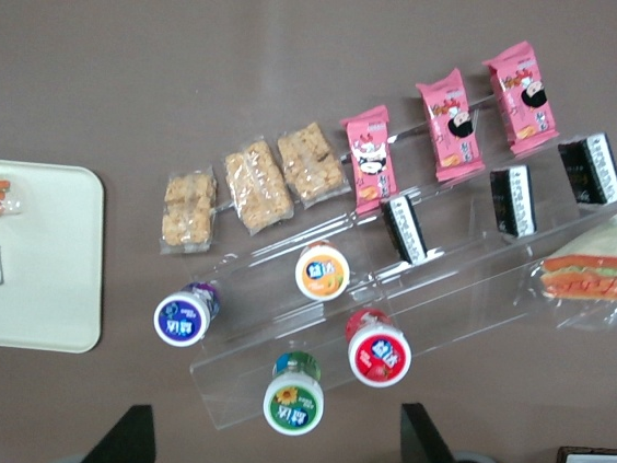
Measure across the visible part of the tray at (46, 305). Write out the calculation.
True span ≈ 26.6 cm
Opposite edges: (25, 347), (28, 163)
Apparent span = sqrt((28 - 25)^2 + (347 - 163)^2) = 184 px
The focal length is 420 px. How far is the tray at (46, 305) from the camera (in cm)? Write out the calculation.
Distance = focal length * true span / apparent span = 420 * 26.6 / 184 = 60.7 cm
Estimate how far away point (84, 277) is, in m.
0.601
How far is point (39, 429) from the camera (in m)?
0.636
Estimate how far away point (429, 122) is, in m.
0.514
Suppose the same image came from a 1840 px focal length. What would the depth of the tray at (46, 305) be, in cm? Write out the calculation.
Distance = focal length * true span / apparent span = 1840 * 26.6 / 184 = 266.0 cm
